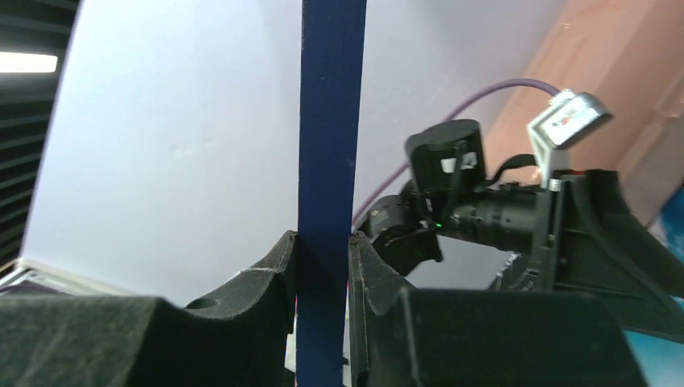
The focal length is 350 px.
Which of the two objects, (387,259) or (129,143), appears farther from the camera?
(129,143)

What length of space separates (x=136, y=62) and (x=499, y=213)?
66.9 cm

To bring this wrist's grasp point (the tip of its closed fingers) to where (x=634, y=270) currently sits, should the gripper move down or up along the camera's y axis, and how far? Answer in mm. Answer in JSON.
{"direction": "down", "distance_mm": 30}

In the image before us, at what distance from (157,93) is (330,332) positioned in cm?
66.7

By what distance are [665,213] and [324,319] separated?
0.598 m

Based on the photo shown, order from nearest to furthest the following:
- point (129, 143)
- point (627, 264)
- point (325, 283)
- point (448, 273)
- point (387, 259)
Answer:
point (325, 283) → point (627, 264) → point (387, 259) → point (129, 143) → point (448, 273)

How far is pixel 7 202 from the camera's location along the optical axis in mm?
890

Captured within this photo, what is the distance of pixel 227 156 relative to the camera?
0.688 m

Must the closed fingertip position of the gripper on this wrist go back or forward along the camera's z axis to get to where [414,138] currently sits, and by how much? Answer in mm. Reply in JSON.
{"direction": "forward", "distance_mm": 179}

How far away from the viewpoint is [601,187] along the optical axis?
301mm

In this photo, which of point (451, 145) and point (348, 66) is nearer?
point (348, 66)

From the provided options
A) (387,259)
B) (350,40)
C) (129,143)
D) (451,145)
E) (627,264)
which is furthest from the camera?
(129,143)

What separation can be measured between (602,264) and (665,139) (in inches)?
14.27

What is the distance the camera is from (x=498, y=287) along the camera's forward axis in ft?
2.466

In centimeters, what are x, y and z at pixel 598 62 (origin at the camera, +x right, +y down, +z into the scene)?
(34.2, -18.0, 46.2)

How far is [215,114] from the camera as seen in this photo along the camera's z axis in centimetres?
66.2

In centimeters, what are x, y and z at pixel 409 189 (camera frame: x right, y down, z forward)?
(7.3, -0.9, 38.3)

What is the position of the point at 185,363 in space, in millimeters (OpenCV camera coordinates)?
(-21, 22, 46)

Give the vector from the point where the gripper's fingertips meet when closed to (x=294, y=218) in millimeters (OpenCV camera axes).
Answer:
(-92, 28, 580)

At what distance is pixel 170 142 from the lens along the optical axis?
0.685 m

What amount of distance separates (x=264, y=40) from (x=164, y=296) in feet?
1.979

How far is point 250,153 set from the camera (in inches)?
26.97

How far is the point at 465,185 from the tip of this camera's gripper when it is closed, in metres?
0.219

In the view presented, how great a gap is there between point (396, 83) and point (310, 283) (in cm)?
56.8

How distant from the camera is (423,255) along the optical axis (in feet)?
1.114

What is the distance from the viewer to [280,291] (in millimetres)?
95

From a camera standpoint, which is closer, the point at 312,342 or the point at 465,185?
the point at 312,342
